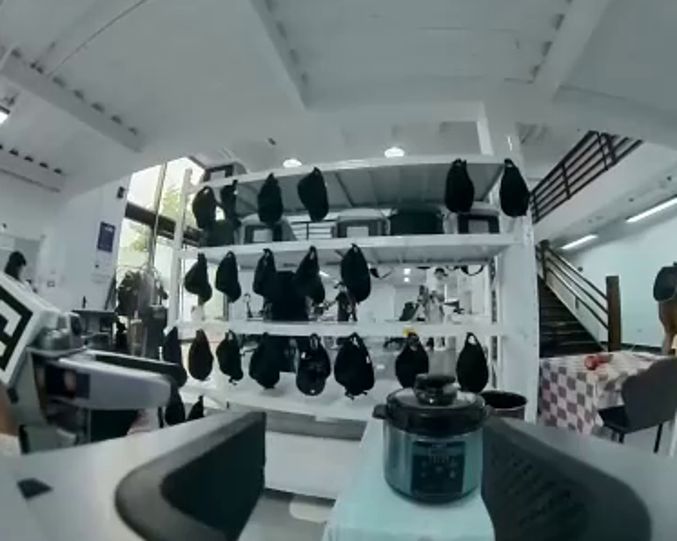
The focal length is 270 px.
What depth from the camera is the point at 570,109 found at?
1.622 m

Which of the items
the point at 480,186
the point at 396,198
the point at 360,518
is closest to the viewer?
the point at 360,518

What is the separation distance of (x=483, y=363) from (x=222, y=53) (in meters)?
2.593

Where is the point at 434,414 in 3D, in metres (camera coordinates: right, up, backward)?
(0.201, -0.310, -0.517)

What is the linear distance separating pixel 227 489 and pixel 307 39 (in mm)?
2330

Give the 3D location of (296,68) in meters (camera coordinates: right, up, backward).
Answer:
(-0.358, 1.584, -1.897)

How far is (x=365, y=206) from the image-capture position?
6.423ft

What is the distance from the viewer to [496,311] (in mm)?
1610

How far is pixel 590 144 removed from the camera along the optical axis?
3.243 m

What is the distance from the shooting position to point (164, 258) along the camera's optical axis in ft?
17.574

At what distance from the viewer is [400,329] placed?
47.10 inches

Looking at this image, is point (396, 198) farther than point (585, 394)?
Yes

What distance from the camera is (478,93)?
71.54 inches

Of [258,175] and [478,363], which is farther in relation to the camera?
[258,175]

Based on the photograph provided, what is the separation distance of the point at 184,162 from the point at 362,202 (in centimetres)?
555.6

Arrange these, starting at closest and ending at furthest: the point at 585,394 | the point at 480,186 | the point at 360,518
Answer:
the point at 360,518, the point at 585,394, the point at 480,186

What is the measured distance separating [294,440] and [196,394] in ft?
2.425

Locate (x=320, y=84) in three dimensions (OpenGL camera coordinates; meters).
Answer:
(-0.182, 1.568, -2.089)

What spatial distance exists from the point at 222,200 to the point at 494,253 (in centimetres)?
160.5

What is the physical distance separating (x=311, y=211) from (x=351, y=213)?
290mm

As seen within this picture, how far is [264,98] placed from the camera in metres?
2.208

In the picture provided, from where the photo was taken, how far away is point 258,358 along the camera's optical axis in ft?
4.192

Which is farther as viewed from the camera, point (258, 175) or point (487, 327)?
point (258, 175)
